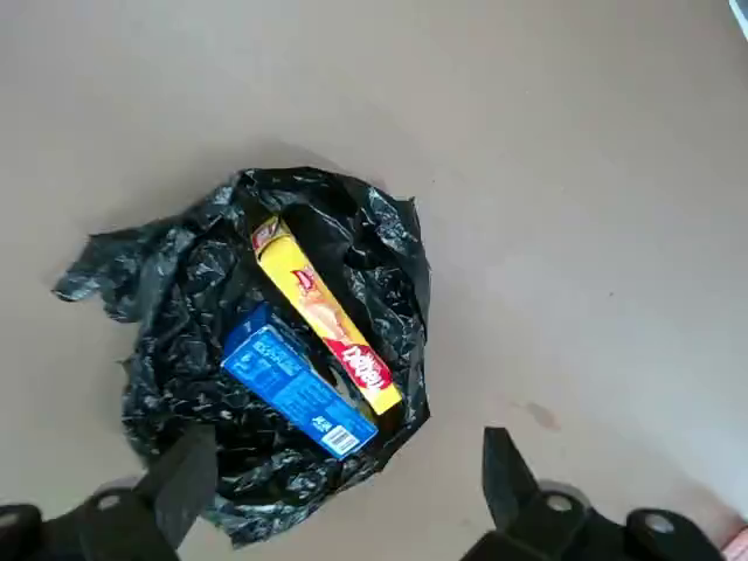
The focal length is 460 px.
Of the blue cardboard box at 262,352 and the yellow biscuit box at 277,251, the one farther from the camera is the blue cardboard box.
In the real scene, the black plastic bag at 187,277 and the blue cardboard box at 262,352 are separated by 0.10 m, point to point.
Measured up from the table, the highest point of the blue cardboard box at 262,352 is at 0.06 m.
